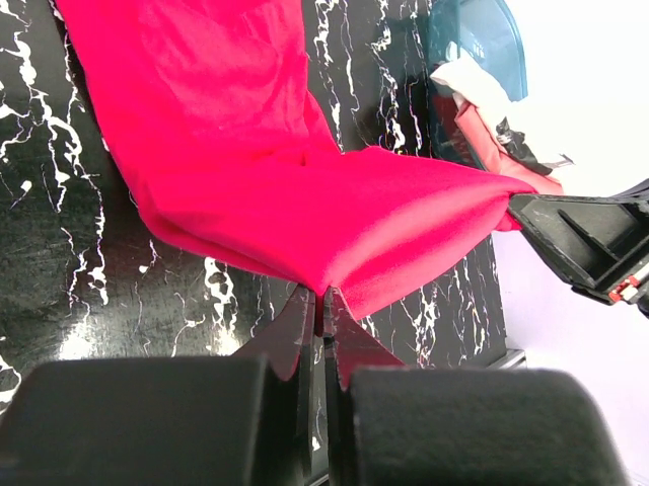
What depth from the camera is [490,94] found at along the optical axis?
1.675 ft

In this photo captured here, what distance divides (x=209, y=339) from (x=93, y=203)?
13.6 centimetres

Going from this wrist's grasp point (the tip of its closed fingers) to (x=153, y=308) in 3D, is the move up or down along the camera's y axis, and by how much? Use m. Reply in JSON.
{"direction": "down", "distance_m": 0.027}

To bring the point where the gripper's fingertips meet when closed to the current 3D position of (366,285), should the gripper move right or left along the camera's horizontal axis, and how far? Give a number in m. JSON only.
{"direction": "right", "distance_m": 0.020}

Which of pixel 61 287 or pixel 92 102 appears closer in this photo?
pixel 61 287

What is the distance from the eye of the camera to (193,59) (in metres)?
0.31

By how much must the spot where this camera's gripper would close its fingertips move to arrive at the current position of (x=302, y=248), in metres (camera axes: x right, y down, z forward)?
(-0.008, -0.018, 0.019)

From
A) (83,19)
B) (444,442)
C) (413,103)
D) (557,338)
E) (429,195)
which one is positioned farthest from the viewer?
(557,338)

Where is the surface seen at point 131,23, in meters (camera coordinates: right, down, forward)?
(-0.142, -0.163, 0.285)

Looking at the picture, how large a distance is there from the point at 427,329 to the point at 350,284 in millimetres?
416

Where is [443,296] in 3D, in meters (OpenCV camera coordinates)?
(0.176, 0.074, 0.591)

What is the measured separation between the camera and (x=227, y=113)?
1.090ft

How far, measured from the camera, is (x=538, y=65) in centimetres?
72.1

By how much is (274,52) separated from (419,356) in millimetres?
407

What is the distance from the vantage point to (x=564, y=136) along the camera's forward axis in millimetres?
702

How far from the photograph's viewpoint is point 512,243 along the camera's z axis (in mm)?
765

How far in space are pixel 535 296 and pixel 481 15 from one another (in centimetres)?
54.1

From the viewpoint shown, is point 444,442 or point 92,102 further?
point 92,102

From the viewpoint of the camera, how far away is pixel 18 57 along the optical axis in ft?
0.84

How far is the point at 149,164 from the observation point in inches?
11.31

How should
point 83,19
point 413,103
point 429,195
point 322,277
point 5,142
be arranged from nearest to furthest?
point 322,277 < point 429,195 < point 5,142 < point 83,19 < point 413,103

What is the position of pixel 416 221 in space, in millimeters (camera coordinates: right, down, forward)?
(48, -14, 211)

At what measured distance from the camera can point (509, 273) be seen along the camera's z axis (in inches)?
30.45

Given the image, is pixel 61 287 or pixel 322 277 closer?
pixel 322 277

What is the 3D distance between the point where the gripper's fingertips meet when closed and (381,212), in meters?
0.07

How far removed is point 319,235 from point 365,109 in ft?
1.25

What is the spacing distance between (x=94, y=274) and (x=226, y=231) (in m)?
0.13
